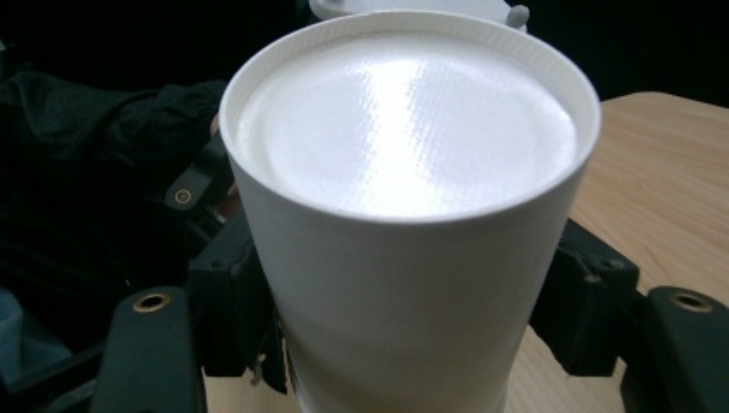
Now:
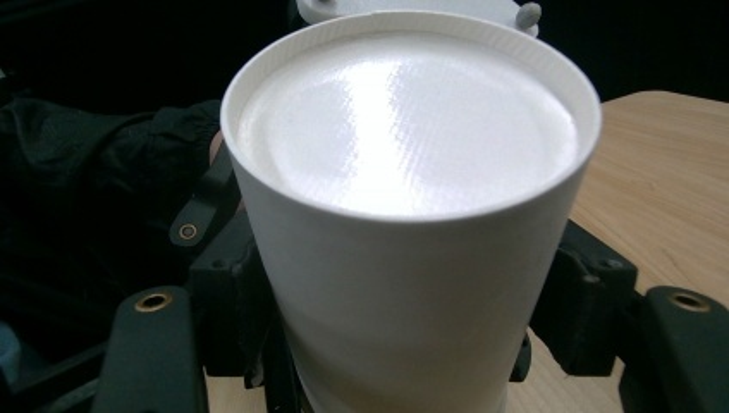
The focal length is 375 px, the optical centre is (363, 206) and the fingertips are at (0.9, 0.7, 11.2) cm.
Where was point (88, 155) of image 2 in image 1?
[92, 130]
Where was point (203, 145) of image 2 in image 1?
[205, 121]
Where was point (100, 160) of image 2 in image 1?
[104, 135]
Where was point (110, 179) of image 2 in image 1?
[114, 154]
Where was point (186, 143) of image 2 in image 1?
[188, 119]
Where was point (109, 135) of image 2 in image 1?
[113, 110]
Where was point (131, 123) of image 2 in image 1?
[135, 99]
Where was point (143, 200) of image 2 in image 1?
[144, 178]
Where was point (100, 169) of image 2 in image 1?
[104, 143]
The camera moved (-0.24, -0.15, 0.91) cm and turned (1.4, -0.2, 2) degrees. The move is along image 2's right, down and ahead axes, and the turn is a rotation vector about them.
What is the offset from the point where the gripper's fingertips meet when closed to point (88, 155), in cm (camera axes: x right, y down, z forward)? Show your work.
Match in image 1: (92, 130)
Lens distortion: small
Without the rotation = (92, 130) rotated by (-1.4, 0.2, -2) degrees = (93, 149)
Parallax in y = 149 - 155 = -6 px, too small to triangulate
Depth: about 27.2 cm
Right of the camera: about -20.2 cm
Down from the camera: about -3.7 cm
Offset = (right, down, depth) - fingertips = (-20.2, -3.7, 27.2) - (0.9, 0.7, 11.2) = (-21.1, -4.4, 16.0) cm
If I closed now, would that point be between the fingertips? no
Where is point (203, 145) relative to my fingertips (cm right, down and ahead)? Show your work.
Match in image 1: (205, 121)
Lens distortion: small
Without the rotation = (205, 121) rotated by (-1.4, 0.2, -2) degrees = (205, 136)
Parallax in y = 136 - 145 = -9 px, too small to triangulate
Depth: about 26.6 cm
Right of the camera = (x - centre x) * depth / focal length = (203 - 363) * 26.6 / 375 = -11.3 cm
Down from the camera = (y - centre y) * depth / focal length = (145 - 206) * 26.6 / 375 = -4.3 cm
Offset = (right, down, depth) - fingertips = (-11.3, -4.3, 26.6) - (0.9, 0.7, 11.2) = (-12.2, -5.0, 15.4) cm
If I closed now, would that point be between the fingertips? no
